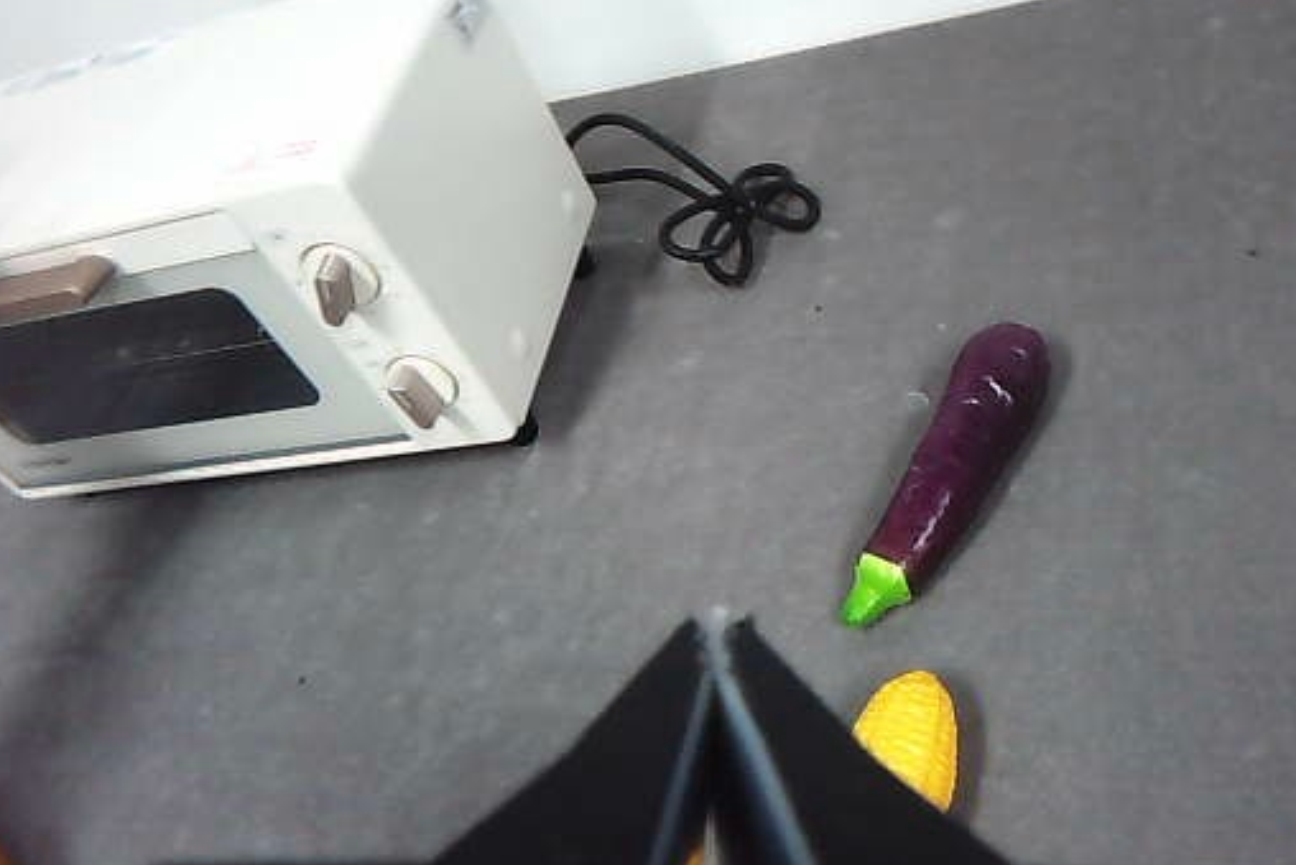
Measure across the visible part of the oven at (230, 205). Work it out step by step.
True size ≈ 25.6 cm
Edges: (209, 24), (263, 470)
Size in the image = √((263 - 209)² + (470 - 24)²) = 449 px
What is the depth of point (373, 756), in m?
0.54
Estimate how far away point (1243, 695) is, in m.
0.43
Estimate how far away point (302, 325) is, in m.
0.57
